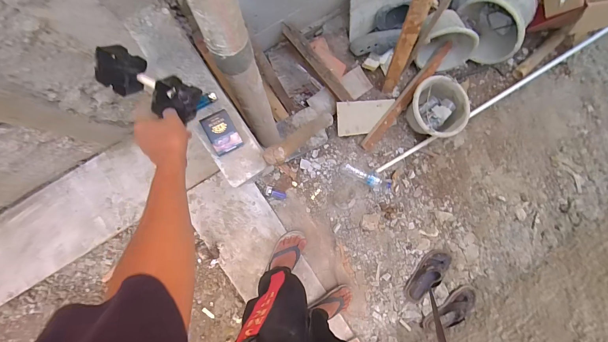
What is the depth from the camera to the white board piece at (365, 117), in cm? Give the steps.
Edges: (336, 105), (394, 102)
Physical size across the line of sight ≈ 26.3 cm
Apparent size = sqrt((394 - 336)^2 + (105 - 102)^2) = 58 px
Focal length ≈ 300 px
Depth = focal length * physical size / apparent size = 300 * 26.3 / 58 = 136.0 cm
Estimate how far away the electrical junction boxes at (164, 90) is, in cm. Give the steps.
Edges: (95, 56), (196, 112)
Physical size across the line of sight ≈ 20.8 cm
Apparent size = sqrt((196 - 95)^2 + (112 - 56)^2) = 115 px
Depth = focal length * physical size / apparent size = 300 * 20.8 / 115 = 54.3 cm
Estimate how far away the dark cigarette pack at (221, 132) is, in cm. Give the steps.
Edges: (212, 113), (231, 151)
Physical size across the line of sight ≈ 9.3 cm
Apparent size = sqrt((231 - 212)^2 + (151 - 113)^2) = 42 px
Depth = focal length * physical size / apparent size = 300 * 9.3 / 42 = 66.4 cm
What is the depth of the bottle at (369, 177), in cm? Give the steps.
Edges: (342, 168), (390, 187)
Physical size across the line of sight ≈ 23.3 cm
Apparent size = sqrt((390 - 342)^2 + (187 - 168)^2) = 52 px
Depth = focal length * physical size / apparent size = 300 * 23.3 / 52 = 134.4 cm
